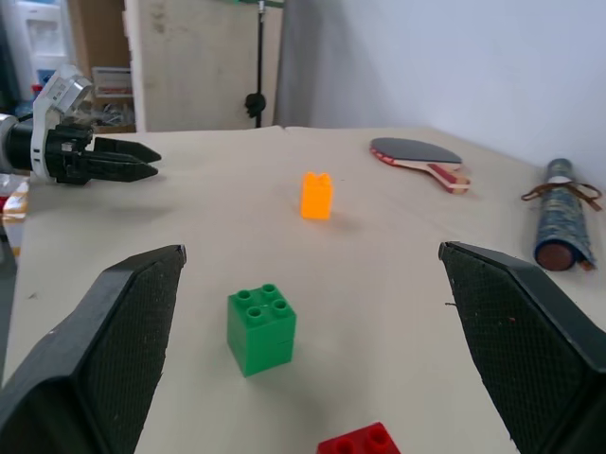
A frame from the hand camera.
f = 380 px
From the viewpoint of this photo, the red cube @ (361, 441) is 15.2 centimeters away.
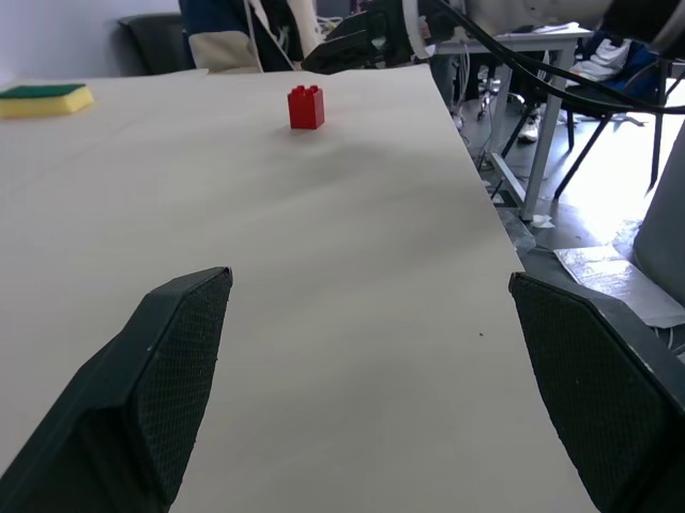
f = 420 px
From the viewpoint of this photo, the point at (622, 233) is 133.5 centimeters away.
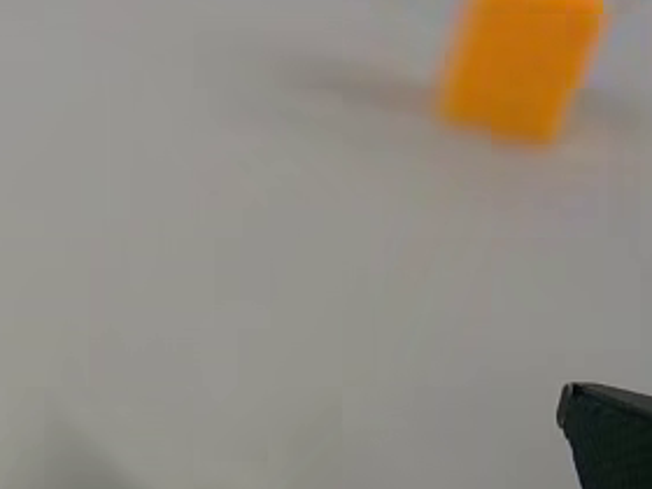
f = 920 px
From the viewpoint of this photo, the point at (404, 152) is 23.1 centimeters away.
